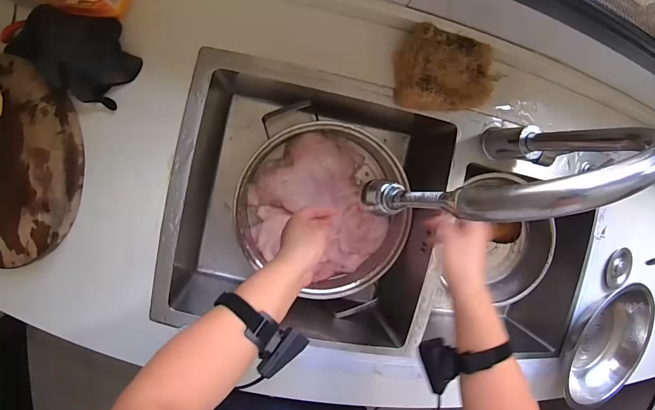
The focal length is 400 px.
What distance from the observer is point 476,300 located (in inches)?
17.09

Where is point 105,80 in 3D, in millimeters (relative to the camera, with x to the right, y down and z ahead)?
(-299, -161, 459)

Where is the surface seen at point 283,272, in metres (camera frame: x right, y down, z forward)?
(-0.049, 0.078, 0.451)

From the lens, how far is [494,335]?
420 mm

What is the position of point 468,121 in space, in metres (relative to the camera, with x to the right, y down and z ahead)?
(0.214, -0.120, 0.566)

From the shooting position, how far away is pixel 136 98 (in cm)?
49.6

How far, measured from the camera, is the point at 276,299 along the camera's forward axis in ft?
1.433

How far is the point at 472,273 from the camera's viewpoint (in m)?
0.450

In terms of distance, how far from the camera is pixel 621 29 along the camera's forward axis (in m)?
0.346

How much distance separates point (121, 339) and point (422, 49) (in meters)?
0.603

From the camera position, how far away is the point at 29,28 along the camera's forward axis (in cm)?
41.7

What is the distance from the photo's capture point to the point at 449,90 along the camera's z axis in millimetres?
517

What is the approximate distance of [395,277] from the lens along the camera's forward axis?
69.9cm
